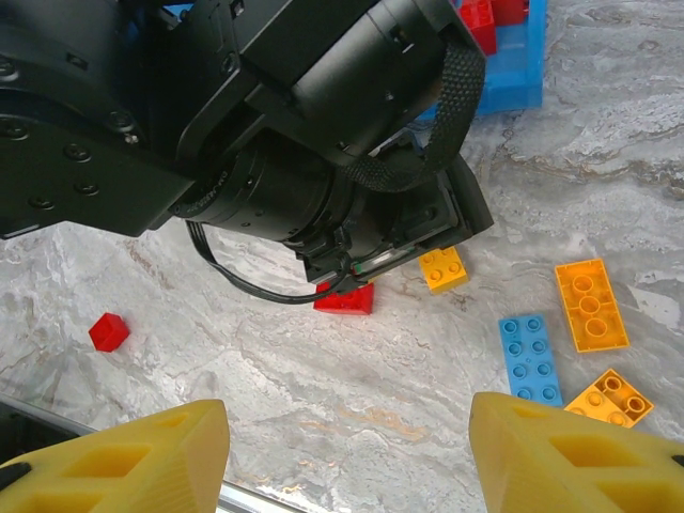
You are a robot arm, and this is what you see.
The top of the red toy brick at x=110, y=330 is 2.5 cm above the tabletop.
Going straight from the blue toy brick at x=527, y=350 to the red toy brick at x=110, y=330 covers 42.6 cm.
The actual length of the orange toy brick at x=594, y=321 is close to 6.3 cm.
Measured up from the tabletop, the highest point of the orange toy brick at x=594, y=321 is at 2.3 cm.
